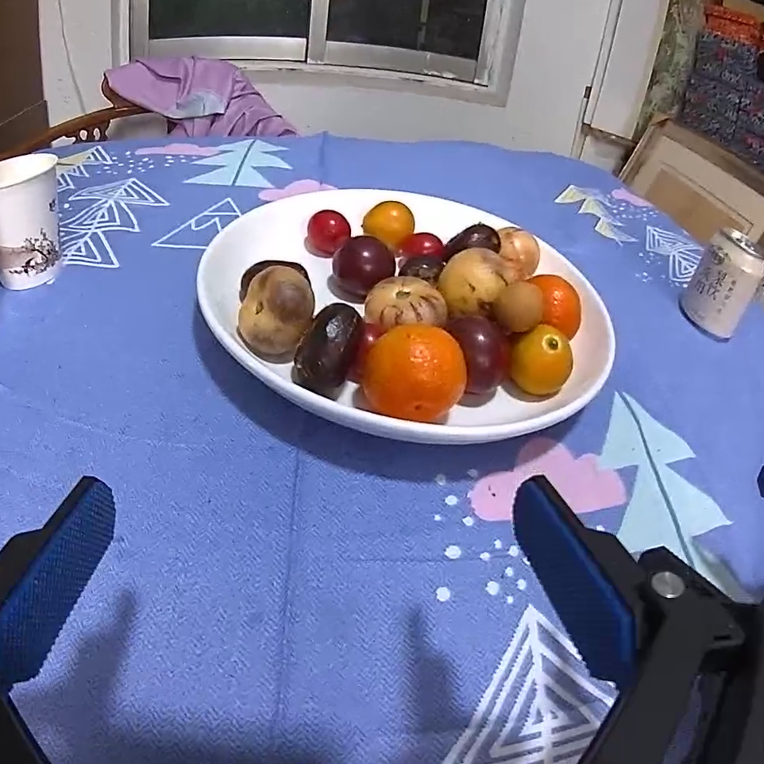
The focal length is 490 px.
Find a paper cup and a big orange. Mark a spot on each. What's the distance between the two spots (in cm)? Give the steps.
Paper cup: at (18, 219), depth ≈ 27.7 cm
Big orange: at (414, 370), depth ≈ 20.3 cm
Offset in the image plane ≈ 25.8 cm
Depth offset = 27.7 − 20.3 = 7.4 cm
Straight-line distance = √(offset in the image plane² + depth offset²) = √(25.8² + 7.4²) = 26.8 cm
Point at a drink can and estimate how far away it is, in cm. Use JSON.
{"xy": [726, 283], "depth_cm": 30.7}
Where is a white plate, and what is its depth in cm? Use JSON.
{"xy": [240, 243], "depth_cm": 32.3}
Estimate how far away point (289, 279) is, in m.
0.244
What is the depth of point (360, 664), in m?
0.151
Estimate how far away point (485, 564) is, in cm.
18.5
